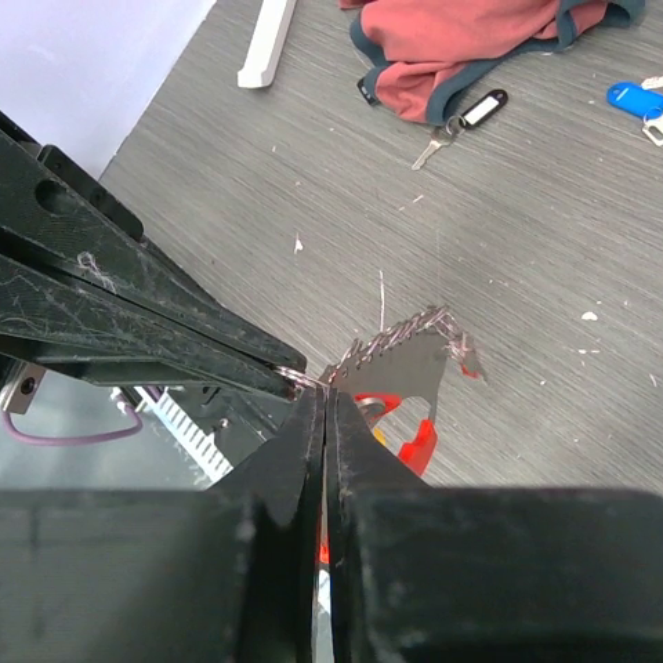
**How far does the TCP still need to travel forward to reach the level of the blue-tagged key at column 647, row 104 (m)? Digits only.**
0.333

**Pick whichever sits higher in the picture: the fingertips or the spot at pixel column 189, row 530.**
the fingertips

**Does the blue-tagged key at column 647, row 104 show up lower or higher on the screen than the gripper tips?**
higher

